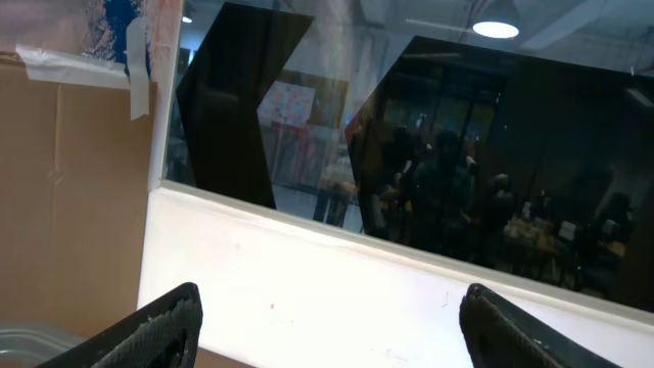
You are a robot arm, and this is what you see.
the spot at [487, 304] observed depth: 80 mm
which farther the spot at [372, 258] or the spot at [99, 338]: the spot at [372, 258]
the spot at [418, 17] or the spot at [246, 260] nearer camera: the spot at [418, 17]
camera range to the spot at [315, 56]: 688 mm
Euclidean the spot at [246, 260]–the spot at [426, 186]: 428 mm
